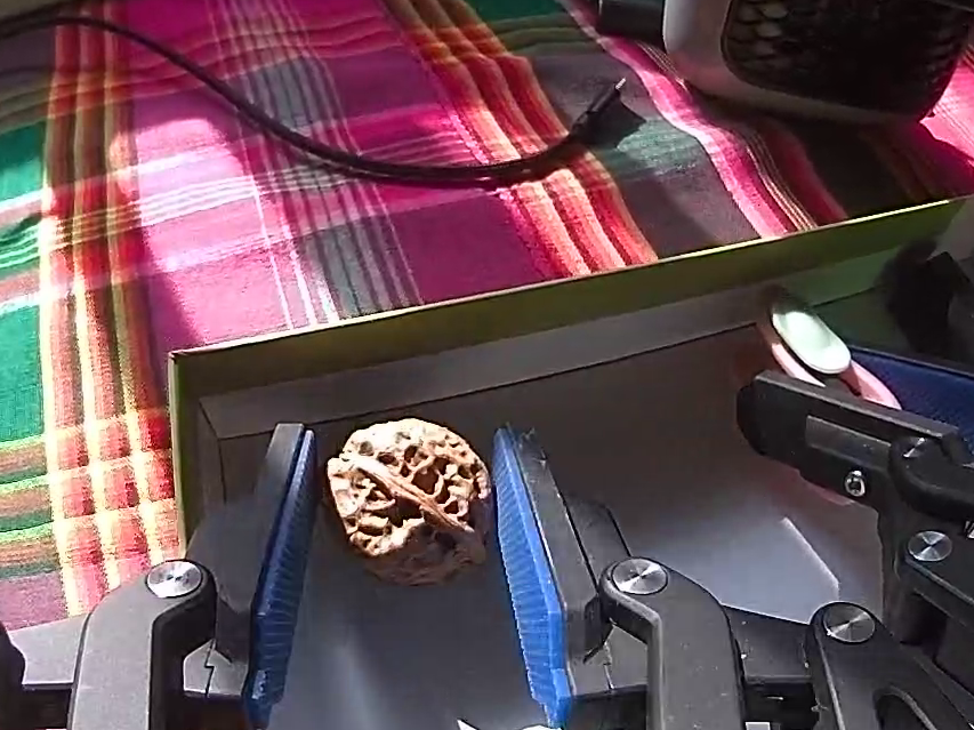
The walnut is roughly 2.5 cm across.
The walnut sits 10.4 cm from the camera.
